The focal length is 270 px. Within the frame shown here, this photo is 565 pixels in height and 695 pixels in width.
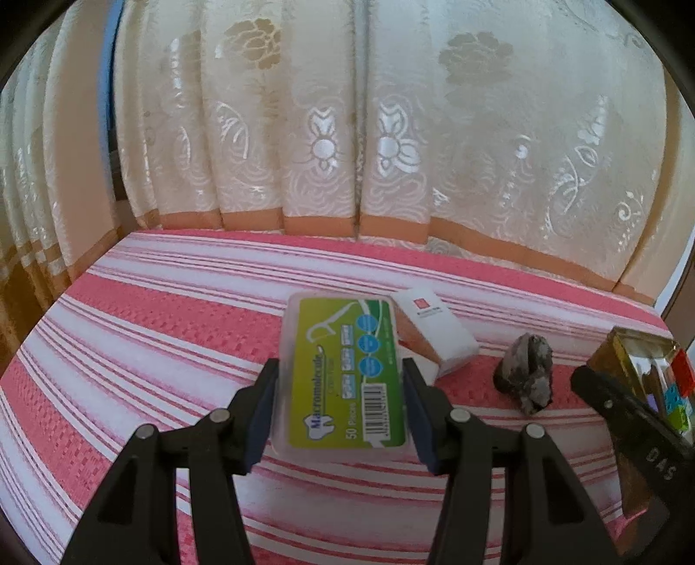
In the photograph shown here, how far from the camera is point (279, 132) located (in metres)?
0.255

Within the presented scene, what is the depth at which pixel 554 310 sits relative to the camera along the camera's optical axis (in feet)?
0.850

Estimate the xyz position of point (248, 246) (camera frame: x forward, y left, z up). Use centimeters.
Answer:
(31.7, 11.5, 6.4)

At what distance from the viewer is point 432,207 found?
1.047ft

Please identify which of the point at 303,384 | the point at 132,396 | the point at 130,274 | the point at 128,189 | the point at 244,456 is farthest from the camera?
the point at 128,189

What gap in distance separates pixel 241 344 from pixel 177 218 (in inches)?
10.89

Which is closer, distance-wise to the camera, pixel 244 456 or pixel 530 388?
pixel 244 456

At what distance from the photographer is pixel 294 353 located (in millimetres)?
103

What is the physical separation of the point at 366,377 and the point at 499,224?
0.304m

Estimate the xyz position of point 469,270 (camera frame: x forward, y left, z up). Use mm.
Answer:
(309, -165, 35)

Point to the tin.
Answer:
[626,361]

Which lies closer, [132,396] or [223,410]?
[223,410]

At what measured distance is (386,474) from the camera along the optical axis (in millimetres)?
128

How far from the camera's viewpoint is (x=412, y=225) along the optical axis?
311 mm

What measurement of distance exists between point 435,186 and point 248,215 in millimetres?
249

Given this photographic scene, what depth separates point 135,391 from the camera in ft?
0.486

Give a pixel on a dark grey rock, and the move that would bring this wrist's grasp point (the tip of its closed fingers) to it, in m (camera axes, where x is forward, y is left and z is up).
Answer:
(526, 374), offset (0.020, -0.134, -0.020)

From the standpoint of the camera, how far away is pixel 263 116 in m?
0.249

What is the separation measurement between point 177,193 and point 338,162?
238 mm

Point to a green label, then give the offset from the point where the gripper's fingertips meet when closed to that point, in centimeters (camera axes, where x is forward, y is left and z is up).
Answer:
[343, 370], offset (-3.0, -0.2, 0.6)
